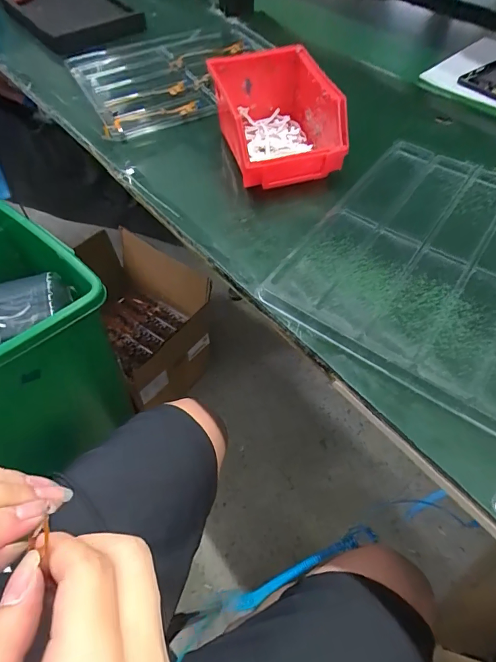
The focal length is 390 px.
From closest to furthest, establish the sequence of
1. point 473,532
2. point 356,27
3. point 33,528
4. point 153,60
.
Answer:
1. point 33,528
2. point 153,60
3. point 473,532
4. point 356,27

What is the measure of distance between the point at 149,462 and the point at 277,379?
0.672m

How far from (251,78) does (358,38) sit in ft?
3.426

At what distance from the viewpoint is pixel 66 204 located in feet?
3.547

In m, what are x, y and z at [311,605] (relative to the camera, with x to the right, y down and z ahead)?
(0.062, 0.267, 0.383)

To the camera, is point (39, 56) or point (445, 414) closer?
point (445, 414)

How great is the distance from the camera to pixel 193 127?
1.615ft

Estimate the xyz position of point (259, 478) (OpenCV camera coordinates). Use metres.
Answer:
(0.029, 0.359, 0.955)

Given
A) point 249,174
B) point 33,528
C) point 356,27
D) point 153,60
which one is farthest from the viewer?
point 356,27

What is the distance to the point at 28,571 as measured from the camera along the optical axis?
156 mm

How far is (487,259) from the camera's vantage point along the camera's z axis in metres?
0.349

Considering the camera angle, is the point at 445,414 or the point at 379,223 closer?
the point at 445,414

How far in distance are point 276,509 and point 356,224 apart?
2.491 feet

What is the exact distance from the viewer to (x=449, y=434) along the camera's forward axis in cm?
26.1

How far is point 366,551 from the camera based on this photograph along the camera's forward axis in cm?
45.2

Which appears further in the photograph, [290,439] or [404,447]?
[290,439]

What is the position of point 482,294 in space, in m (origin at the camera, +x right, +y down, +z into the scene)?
(0.193, -0.030, 0.325)

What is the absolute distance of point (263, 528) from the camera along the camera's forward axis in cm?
90.1

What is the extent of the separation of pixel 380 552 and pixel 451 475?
0.267 meters

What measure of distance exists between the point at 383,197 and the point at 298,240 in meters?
0.111

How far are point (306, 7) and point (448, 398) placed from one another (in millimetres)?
1127

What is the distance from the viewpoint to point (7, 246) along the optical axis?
682 millimetres

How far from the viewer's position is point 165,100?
1.666 ft
